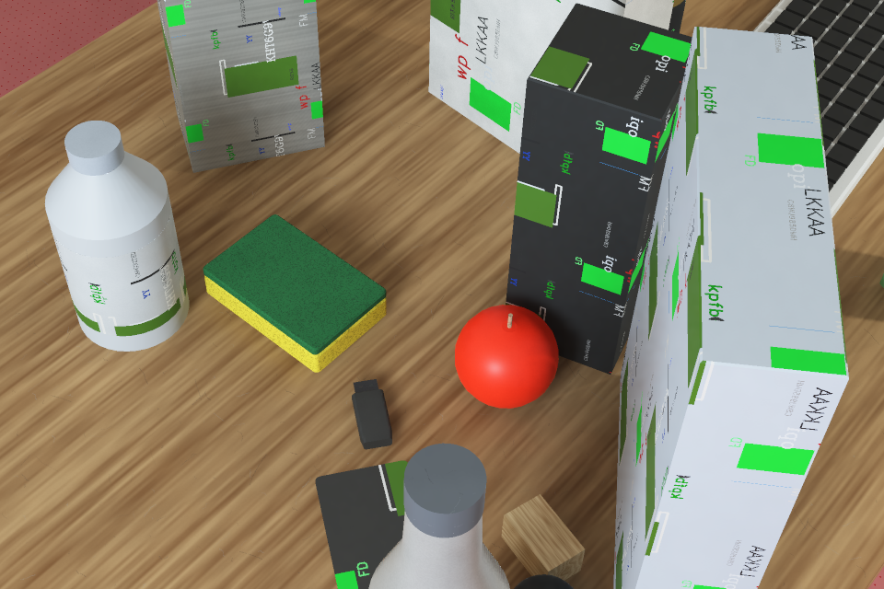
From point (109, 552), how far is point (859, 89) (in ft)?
2.00

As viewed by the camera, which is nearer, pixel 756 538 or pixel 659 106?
pixel 756 538

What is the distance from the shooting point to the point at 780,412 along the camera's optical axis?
1.598 feet

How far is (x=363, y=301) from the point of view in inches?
31.39

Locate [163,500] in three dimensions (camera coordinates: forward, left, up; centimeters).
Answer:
(73.2, 15.5, -11.5)

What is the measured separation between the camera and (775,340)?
0.48 metres

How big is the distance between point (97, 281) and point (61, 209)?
4.8 centimetres

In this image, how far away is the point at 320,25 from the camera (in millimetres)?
1006

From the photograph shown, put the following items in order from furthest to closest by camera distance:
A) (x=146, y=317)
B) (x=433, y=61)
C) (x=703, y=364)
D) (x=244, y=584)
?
(x=433, y=61) → (x=146, y=317) → (x=244, y=584) → (x=703, y=364)

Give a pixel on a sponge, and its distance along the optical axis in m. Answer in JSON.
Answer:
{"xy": [296, 292], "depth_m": 0.801}

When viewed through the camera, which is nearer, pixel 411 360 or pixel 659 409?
pixel 659 409

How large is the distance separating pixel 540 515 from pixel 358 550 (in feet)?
0.33

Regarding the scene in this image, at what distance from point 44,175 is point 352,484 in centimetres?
32.8

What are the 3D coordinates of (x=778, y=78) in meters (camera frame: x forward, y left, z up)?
(0.571, -0.147, 0.094)

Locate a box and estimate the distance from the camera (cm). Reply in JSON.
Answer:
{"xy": [592, 177], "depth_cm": 68.5}

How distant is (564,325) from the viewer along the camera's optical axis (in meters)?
0.78

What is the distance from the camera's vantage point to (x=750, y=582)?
1.916 ft

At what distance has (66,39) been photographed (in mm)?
2011

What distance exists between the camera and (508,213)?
34.73 inches
